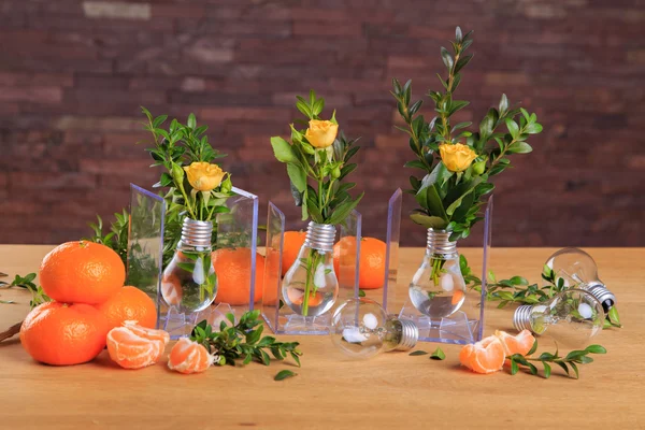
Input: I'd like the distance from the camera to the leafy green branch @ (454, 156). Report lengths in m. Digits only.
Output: 1.43
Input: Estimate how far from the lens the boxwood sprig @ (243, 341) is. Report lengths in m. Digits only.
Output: 1.44
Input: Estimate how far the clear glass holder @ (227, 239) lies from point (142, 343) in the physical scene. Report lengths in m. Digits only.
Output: 0.22
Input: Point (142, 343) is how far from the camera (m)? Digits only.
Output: 1.33
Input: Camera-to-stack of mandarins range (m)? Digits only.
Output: 1.36
